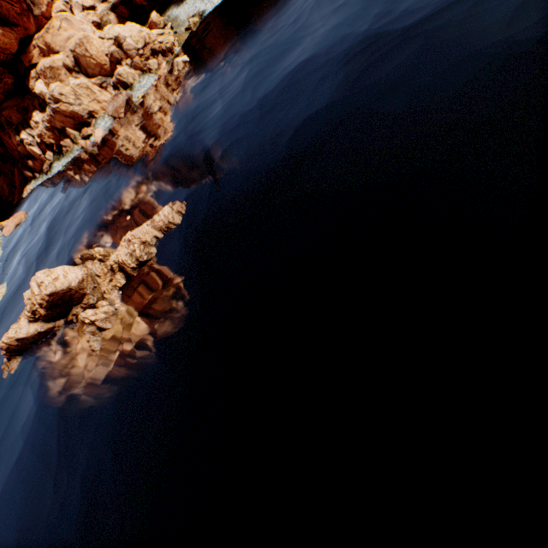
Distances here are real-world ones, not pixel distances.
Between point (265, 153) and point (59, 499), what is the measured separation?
18.0 metres

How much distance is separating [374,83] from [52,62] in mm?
48863

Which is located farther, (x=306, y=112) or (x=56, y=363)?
(x=56, y=363)

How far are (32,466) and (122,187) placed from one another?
2038 centimetres

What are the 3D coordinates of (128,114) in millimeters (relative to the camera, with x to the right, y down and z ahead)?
(-19449, -21400, 36719)

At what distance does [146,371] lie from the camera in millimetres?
11789

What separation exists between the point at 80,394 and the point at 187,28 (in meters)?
50.5

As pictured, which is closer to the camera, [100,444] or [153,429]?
[153,429]

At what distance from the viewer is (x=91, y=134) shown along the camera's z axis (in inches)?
1610

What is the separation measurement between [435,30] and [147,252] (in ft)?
58.4

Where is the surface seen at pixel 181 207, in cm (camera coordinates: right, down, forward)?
(-559, -403, 1664)

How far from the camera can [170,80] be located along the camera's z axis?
109ft

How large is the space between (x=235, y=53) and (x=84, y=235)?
2130 centimetres

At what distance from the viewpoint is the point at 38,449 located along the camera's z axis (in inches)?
523

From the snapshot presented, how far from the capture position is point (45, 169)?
46.5 metres

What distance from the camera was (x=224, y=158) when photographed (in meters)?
16.9

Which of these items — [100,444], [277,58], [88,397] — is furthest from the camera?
[277,58]

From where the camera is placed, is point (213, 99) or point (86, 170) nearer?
point (213, 99)

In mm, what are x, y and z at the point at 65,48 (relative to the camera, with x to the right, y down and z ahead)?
(-29629, -32063, 38938)

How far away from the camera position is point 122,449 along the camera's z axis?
10523 millimetres

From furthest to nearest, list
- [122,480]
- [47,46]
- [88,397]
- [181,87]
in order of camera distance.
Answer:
[47,46], [181,87], [88,397], [122,480]

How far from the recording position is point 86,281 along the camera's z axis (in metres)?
17.7

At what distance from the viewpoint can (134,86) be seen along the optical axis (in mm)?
39594
